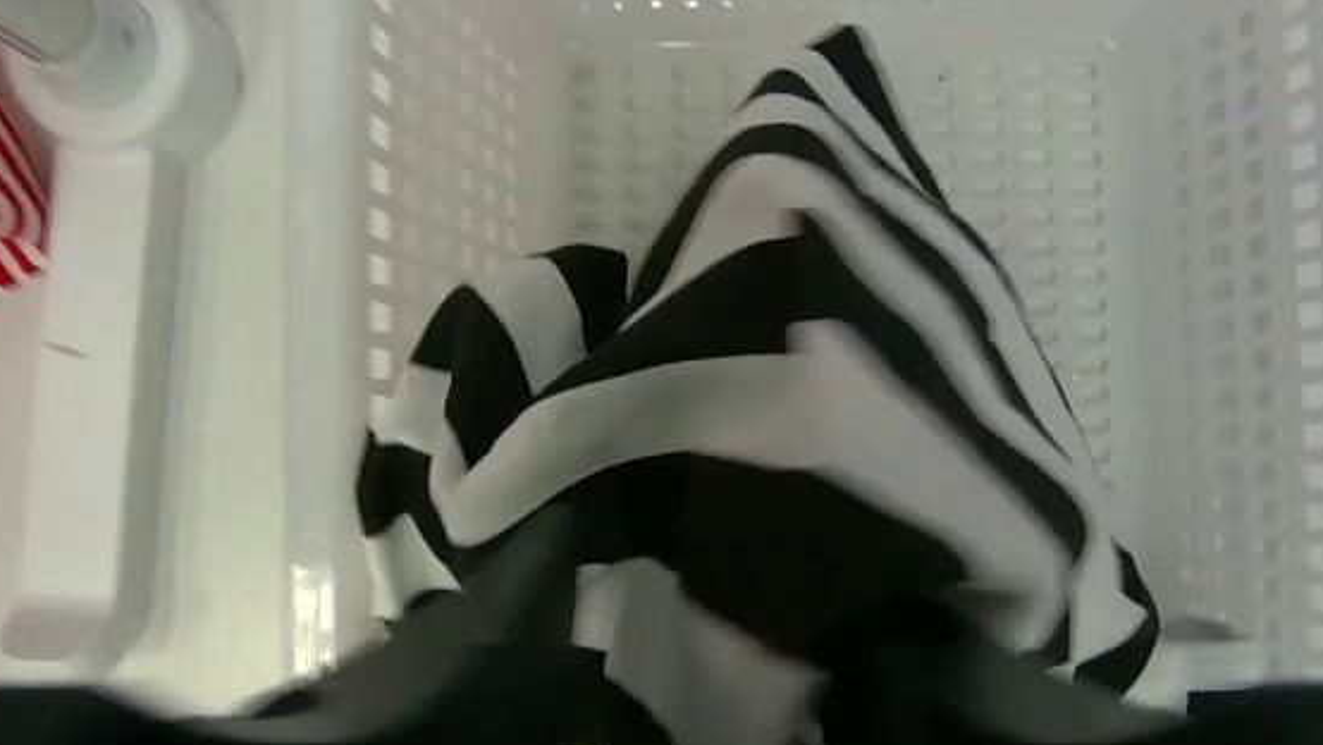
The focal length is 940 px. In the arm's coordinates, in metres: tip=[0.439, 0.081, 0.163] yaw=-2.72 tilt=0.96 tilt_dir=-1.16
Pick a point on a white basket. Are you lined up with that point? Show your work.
White basket: at (1159, 41)
Spot straight below the gripper: (688, 530)
Offset right in the image ≈ 0.146 m
Offset up in the image ≈ 0.143 m
Image right, in the arm's axes = (cos(yaw), sin(yaw)) = (cos(-2.72), sin(-2.72)) = (-0.912, -0.409)
Image up, in the arm's axes = (-sin(yaw), cos(yaw)) = (0.409, -0.912)
Move = offset right × image right + offset up × image up = 0.146 × (-0.912, -0.409) + 0.143 × (0.409, -0.912) = (-0.075, -0.190) m
Goal = tip + move = (0.439, 0.081) + (-0.075, -0.190) = (0.364, -0.109) m
Distance to move = √((-0.075)² + (-0.190)²) = 0.204 m
Lined up (within 0.02 m)? 0.204 ≥ 0.02, so no
